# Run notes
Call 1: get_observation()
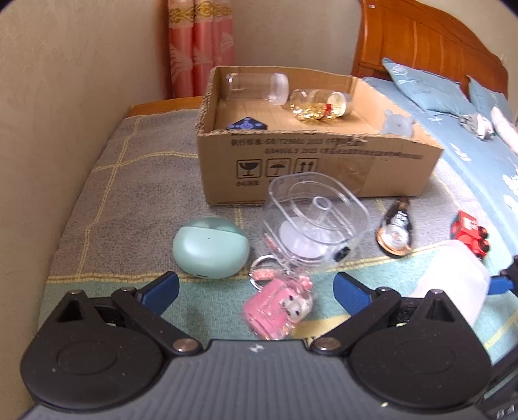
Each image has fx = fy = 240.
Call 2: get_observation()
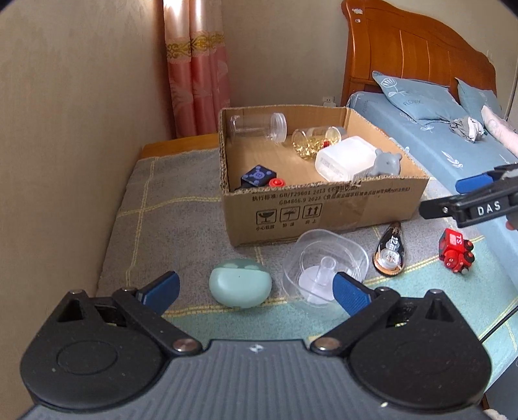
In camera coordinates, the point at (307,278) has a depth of 20.6 cm.
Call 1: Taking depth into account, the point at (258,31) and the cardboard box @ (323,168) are 127.6 cm apart.
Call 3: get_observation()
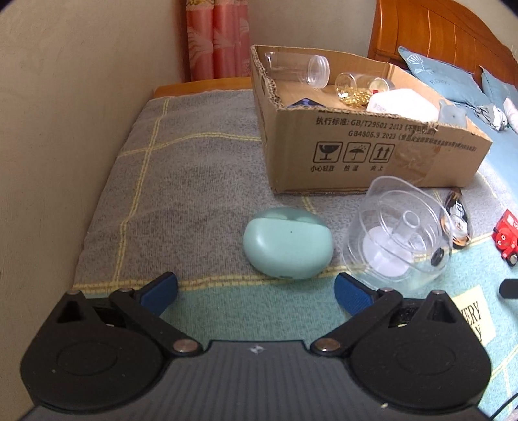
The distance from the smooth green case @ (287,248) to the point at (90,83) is 23.9 cm.
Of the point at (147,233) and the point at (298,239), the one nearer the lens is the point at (298,239).
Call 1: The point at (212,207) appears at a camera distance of 22.4 cm.
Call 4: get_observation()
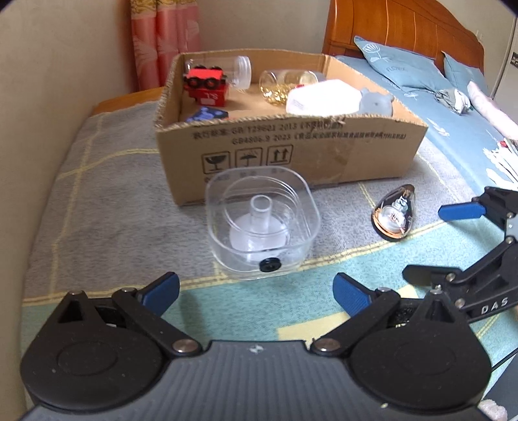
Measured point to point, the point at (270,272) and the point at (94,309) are 12.1 cm apart.
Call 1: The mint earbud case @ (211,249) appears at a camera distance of 17.3 cm.
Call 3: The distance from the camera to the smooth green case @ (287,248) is 14.5 cm.
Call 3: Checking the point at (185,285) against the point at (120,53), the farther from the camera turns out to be the point at (120,53).
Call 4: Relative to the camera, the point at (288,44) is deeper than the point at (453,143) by 56.0 cm.
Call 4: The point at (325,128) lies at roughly 17.0 cm from the camera.
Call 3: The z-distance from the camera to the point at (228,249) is 16.6 cm.
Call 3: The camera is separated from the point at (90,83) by 17.0 cm.
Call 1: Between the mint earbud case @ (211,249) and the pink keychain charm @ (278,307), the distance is 6.4 cm.
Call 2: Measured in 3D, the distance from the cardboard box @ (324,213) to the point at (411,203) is 13.4 cm.
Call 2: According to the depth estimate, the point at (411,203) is 27.0 cm from the camera.
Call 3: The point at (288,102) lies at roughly 27.9 cm from the camera.
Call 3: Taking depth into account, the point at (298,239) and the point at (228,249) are 4.9 cm apart.
